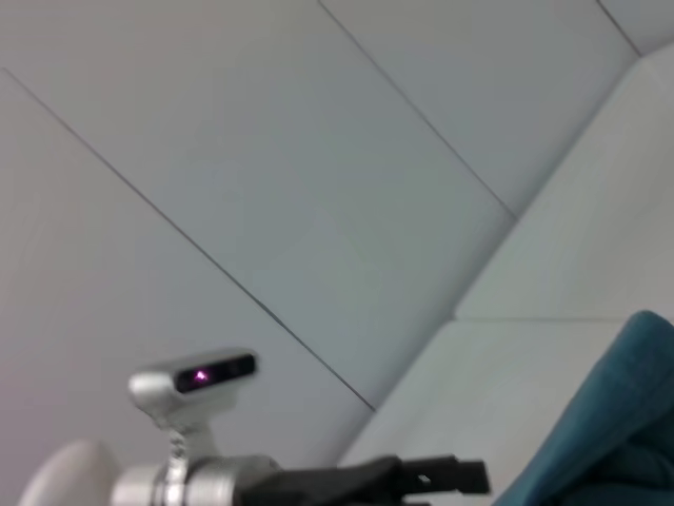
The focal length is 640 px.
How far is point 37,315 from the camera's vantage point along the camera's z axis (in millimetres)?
800

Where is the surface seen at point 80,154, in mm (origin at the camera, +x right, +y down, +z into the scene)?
(-331, -129, 813)

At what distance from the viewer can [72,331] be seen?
813 millimetres

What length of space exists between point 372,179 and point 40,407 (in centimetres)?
54.0

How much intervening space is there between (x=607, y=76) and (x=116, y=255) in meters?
0.851

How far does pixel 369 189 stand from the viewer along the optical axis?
954mm

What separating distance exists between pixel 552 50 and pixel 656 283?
56.2 centimetres

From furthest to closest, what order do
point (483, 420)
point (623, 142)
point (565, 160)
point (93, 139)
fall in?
point (565, 160), point (623, 142), point (93, 139), point (483, 420)

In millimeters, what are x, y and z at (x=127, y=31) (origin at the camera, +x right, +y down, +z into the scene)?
(-276, -290, 829)

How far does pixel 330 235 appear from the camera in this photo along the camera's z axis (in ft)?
3.064

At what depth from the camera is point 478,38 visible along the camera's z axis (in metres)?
1.014

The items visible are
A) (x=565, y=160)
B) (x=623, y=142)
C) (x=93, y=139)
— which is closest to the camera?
(x=93, y=139)

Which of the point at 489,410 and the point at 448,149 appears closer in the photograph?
the point at 489,410

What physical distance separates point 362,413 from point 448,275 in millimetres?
249

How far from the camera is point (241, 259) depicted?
35.07 inches

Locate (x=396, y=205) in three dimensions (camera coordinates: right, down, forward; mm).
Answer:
(82, -78, 969)

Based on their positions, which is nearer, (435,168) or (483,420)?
(483,420)

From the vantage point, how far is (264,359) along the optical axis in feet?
2.962

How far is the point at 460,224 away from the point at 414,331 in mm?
185

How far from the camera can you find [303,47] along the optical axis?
2.992ft

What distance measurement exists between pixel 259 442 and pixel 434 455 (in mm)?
286

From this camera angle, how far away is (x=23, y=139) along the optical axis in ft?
2.591
